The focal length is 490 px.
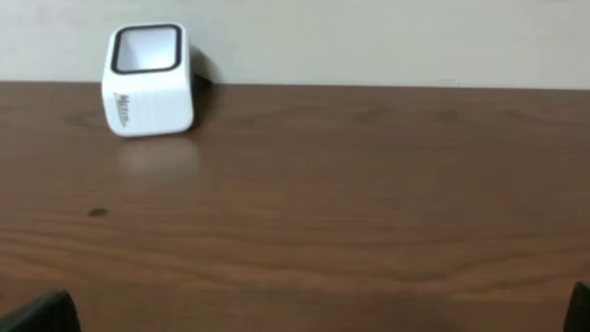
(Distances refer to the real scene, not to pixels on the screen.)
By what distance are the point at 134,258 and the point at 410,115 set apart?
32.6 cm

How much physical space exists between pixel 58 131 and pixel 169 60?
5.72 inches

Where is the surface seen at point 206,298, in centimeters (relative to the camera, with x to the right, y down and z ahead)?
(-5.8, 8.7, 32.1)

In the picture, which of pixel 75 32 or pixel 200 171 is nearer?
pixel 200 171

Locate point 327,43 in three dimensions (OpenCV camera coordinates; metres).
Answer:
(0.040, -0.149, 0.587)

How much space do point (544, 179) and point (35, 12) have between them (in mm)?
616

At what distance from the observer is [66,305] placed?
0.092 metres

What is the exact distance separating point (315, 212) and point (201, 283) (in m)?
0.109

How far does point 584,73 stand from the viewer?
565mm

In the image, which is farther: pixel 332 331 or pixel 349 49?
pixel 349 49

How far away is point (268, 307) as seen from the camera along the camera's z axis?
1.026ft

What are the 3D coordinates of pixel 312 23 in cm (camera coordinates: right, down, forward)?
(2.1, -17.1, 57.5)

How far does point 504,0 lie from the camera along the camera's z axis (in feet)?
1.743

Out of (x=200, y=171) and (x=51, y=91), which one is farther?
(x=51, y=91)

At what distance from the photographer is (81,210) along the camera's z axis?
0.410 meters

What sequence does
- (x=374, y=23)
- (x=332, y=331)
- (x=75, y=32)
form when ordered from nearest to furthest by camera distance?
(x=332, y=331) < (x=374, y=23) < (x=75, y=32)

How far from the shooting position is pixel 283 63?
60.7 cm

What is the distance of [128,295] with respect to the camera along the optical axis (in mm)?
326

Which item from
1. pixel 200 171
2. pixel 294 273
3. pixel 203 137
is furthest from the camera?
pixel 203 137

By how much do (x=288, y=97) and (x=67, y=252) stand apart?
0.309m

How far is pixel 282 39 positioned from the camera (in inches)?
23.25

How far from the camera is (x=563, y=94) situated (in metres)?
0.565
